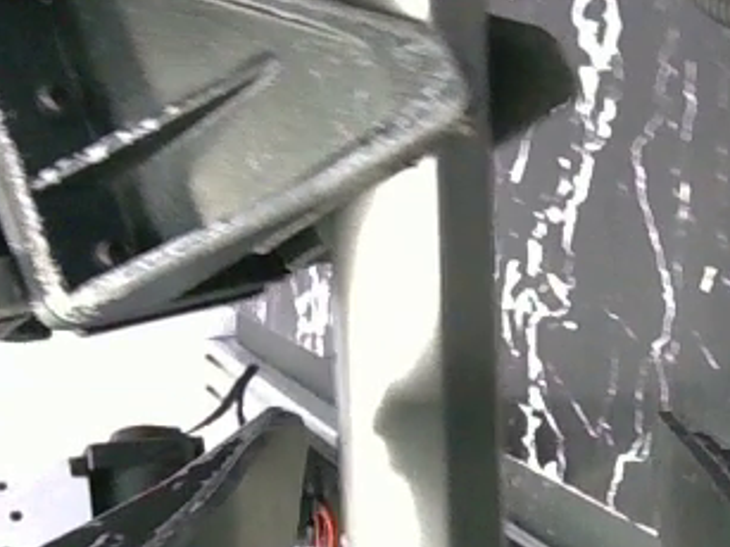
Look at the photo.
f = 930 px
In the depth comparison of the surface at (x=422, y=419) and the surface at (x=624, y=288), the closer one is the surface at (x=422, y=419).
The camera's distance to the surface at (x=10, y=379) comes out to 32 in.
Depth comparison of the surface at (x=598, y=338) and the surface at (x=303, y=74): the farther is the surface at (x=598, y=338).
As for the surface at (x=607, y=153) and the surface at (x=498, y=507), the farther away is the surface at (x=607, y=153).
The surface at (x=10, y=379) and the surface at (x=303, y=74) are 29 in apart.
